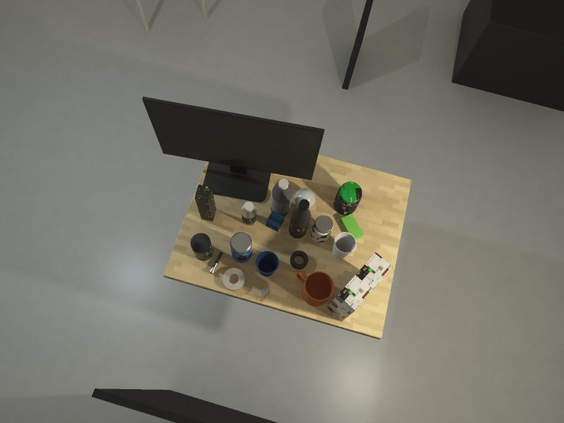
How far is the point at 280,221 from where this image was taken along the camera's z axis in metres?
1.501

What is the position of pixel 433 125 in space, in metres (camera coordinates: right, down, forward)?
(0.916, -0.521, 2.779)

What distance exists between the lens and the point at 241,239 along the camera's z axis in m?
1.390

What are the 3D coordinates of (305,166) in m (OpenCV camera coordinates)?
(0.074, -0.140, 1.442)

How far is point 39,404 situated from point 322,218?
1655mm

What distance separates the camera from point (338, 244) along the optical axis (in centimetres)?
151.0

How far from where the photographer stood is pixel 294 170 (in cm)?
148.2

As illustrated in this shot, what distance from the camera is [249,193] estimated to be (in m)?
1.568

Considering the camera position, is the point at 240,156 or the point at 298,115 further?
the point at 298,115

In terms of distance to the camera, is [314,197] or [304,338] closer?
[314,197]

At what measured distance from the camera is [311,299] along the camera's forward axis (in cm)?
137.4

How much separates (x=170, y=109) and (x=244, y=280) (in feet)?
1.846

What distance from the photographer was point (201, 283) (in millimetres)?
1458

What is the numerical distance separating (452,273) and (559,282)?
57.9 centimetres

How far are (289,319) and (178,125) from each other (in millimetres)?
1302

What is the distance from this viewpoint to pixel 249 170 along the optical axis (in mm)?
1599

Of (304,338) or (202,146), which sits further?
(304,338)
